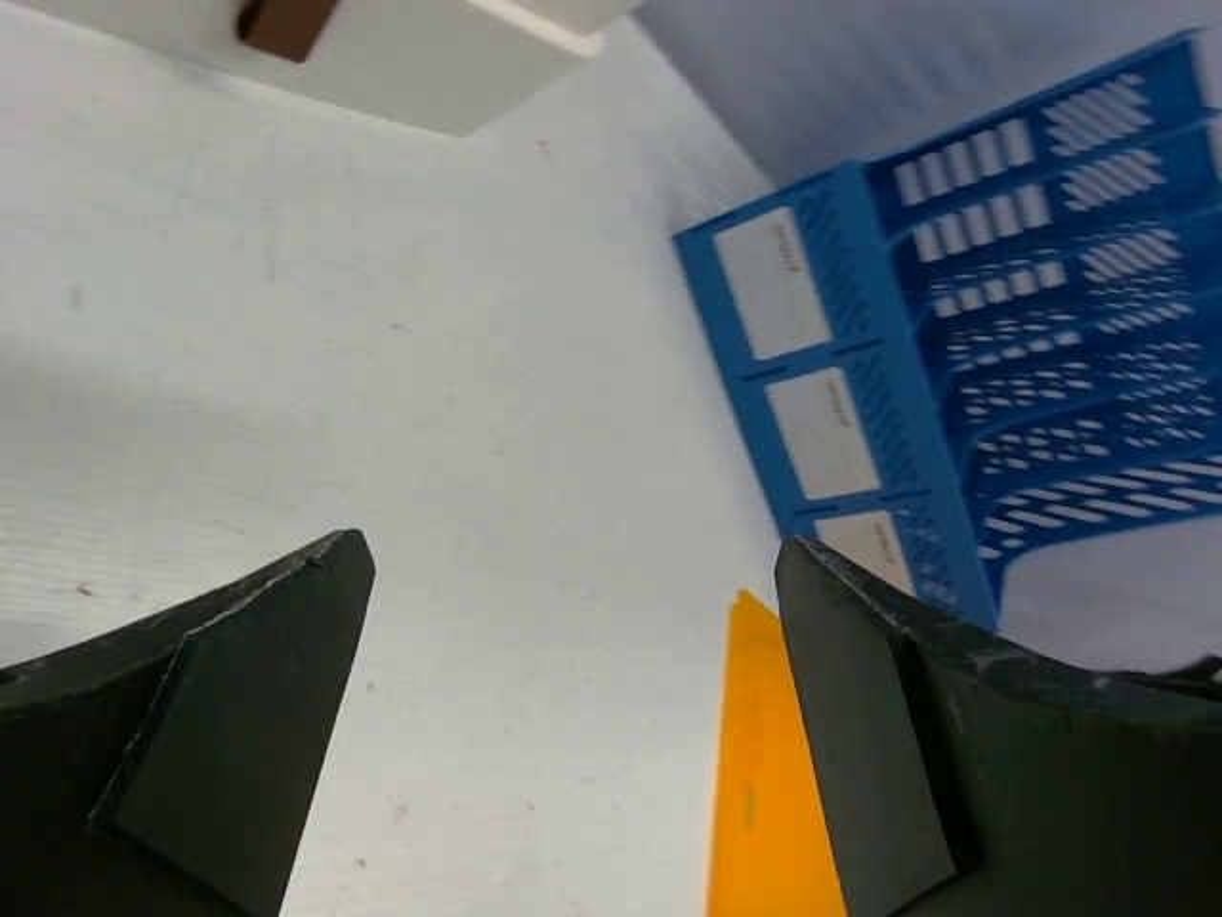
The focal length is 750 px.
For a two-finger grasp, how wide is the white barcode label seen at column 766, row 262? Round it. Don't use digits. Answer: Two inches
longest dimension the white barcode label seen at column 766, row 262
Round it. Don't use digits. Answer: Three inches
